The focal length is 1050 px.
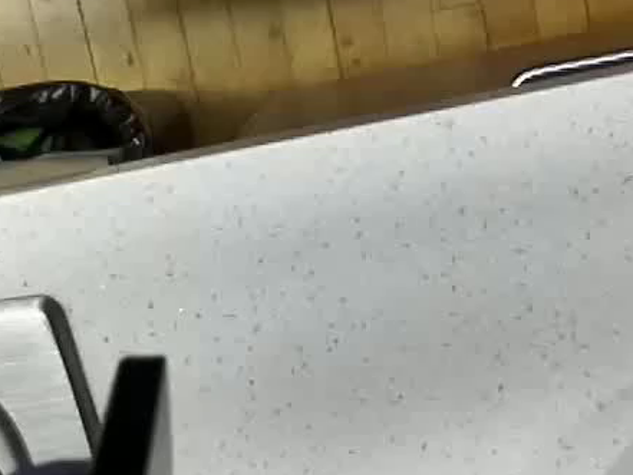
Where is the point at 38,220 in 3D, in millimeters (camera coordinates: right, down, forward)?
(-113, -7, 420)

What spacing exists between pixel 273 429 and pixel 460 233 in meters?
0.113

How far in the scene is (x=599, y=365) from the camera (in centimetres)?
43.1

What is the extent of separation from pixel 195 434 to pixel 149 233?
0.088 m

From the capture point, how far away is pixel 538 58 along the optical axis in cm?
122.5

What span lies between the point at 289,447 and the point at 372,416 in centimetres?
3.7

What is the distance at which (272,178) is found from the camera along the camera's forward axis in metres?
0.416

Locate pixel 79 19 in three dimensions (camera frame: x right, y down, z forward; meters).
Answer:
(-0.288, -0.264, 1.264)

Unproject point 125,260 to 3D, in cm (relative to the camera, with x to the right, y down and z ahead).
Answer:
(-7.8, 0.9, 42.3)

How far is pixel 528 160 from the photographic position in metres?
0.414

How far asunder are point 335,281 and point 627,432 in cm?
13.6

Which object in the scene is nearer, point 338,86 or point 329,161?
point 329,161

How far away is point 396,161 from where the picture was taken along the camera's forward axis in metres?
0.414

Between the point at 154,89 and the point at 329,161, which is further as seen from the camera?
the point at 154,89

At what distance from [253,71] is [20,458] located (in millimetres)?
890

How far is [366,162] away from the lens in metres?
0.414

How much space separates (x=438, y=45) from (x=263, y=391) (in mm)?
899

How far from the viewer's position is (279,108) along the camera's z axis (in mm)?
1250

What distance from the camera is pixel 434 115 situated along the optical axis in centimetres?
41.2

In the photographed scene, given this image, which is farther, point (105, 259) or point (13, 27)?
point (13, 27)

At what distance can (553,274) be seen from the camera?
0.423 meters
